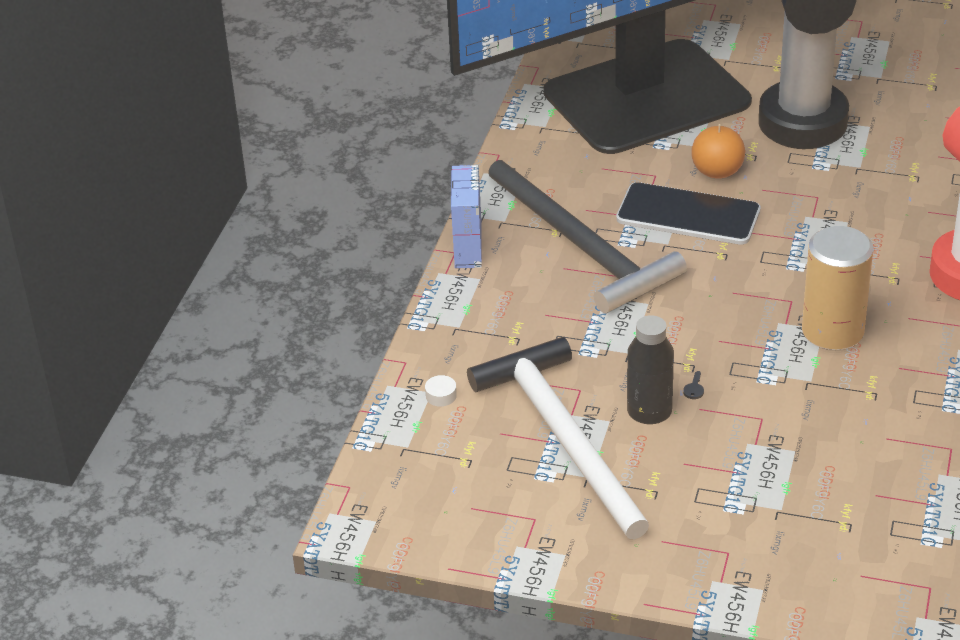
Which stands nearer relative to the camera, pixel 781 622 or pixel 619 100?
pixel 781 622

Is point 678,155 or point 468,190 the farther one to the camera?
point 678,155

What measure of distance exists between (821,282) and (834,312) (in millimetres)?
39

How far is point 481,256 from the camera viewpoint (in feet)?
7.654

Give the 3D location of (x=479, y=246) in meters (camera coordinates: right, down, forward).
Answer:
(-0.001, -0.082, 2.306)

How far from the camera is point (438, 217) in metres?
3.875

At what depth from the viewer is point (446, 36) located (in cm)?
434.0

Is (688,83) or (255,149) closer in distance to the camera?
(688,83)

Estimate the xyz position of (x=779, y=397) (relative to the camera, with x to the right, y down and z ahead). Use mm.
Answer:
(310, 80, 2147)

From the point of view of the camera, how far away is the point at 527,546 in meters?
2.002

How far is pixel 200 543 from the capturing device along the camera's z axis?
3266 millimetres

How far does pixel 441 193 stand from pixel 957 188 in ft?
5.423

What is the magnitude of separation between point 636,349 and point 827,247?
0.771 ft

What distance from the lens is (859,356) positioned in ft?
7.186

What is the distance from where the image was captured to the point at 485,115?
162.14 inches

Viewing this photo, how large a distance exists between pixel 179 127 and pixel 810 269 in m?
1.698

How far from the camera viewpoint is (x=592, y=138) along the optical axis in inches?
97.96
